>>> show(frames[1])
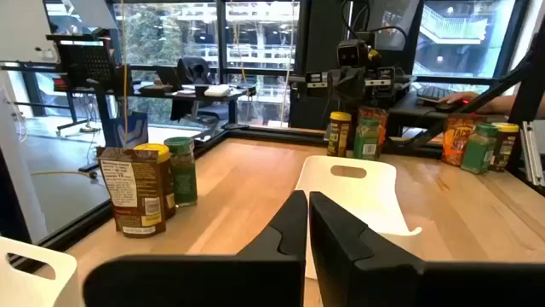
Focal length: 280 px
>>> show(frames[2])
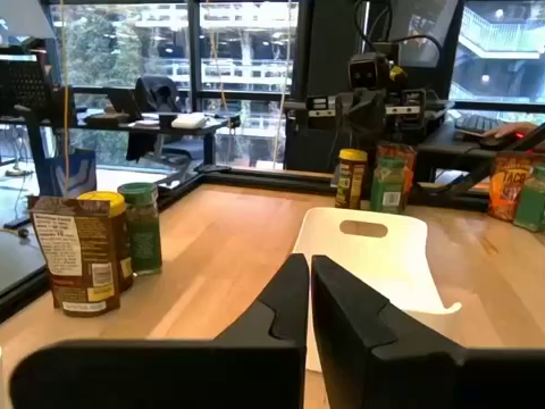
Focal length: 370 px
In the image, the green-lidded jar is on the left.
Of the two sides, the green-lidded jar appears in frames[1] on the left.
